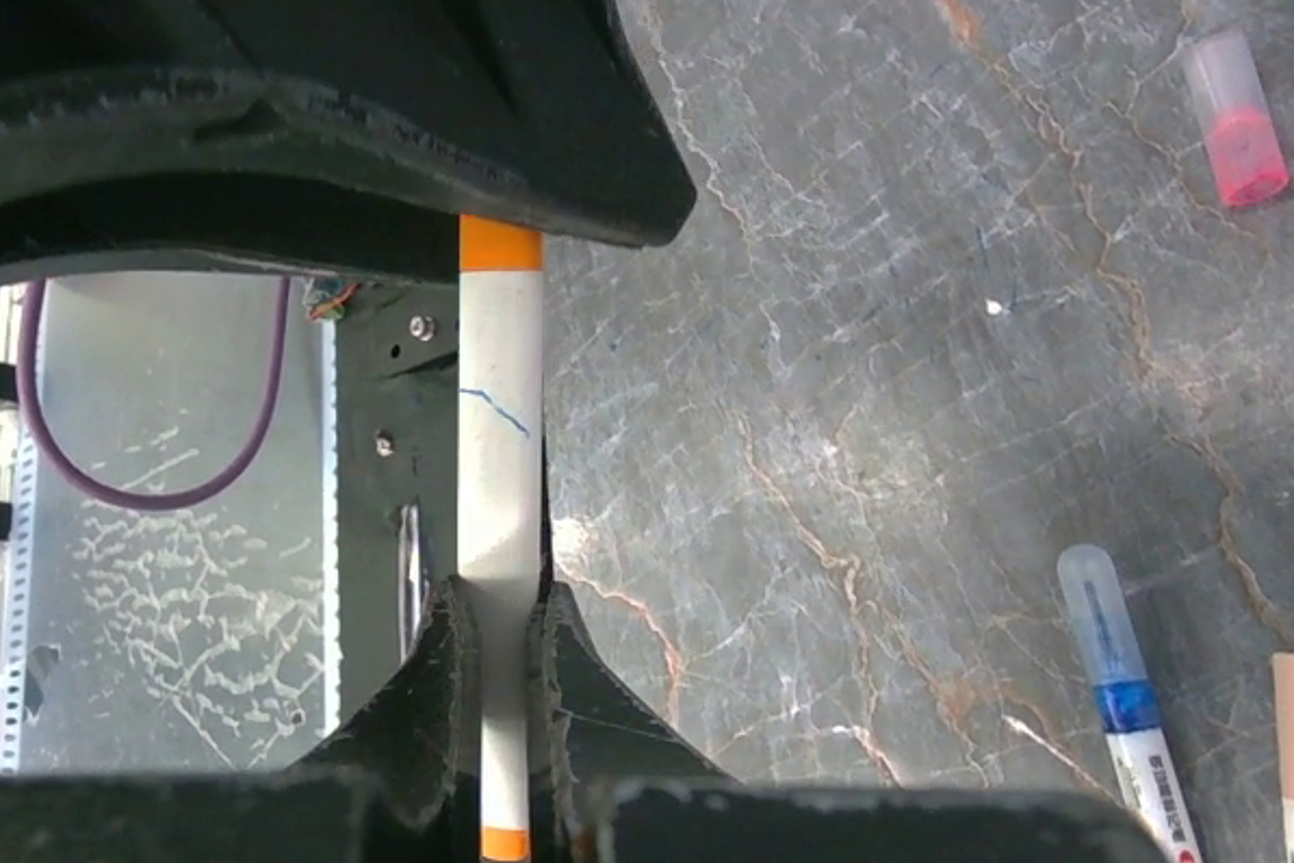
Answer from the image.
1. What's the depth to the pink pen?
About 21.7 cm
